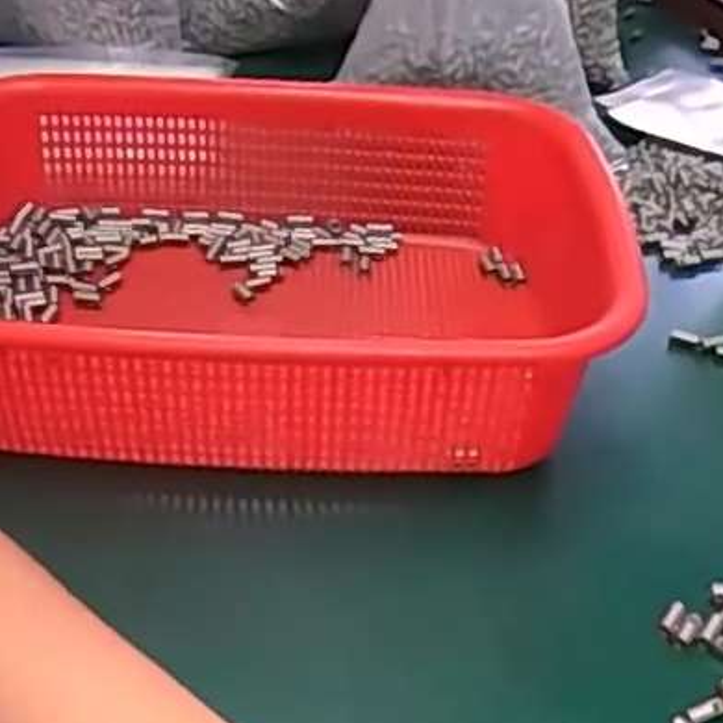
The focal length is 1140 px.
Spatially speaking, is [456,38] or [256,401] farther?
[456,38]

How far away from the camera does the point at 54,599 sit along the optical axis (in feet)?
0.958

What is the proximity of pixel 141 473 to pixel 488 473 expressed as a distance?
0.130m

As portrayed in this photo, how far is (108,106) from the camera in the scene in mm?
538

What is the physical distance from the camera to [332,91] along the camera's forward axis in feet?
1.800

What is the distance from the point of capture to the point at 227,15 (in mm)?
754

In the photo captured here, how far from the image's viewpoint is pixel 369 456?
416 millimetres

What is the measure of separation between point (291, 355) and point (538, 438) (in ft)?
0.325

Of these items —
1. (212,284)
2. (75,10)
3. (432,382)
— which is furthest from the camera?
(75,10)

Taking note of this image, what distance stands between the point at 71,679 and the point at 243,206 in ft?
1.122

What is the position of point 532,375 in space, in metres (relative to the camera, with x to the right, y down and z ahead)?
(0.057, 0.005, 0.382)

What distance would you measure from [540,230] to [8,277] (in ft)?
0.812

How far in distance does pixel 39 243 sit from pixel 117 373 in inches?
6.99

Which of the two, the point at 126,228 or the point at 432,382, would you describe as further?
the point at 126,228

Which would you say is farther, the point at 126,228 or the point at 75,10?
the point at 75,10

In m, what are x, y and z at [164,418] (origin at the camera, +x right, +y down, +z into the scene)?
(-0.071, 0.020, 0.404)

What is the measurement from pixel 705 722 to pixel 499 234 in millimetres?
273

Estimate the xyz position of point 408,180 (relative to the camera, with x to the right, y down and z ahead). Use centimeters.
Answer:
(2.2, -8.7, 55.4)

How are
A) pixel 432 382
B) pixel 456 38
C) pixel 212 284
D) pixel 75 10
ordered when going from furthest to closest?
pixel 75 10 → pixel 456 38 → pixel 212 284 → pixel 432 382

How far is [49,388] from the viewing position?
1.305 feet

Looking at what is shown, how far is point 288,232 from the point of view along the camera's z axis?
0.555 m

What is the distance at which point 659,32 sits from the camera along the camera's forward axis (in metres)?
0.823

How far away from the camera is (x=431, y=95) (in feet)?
1.770
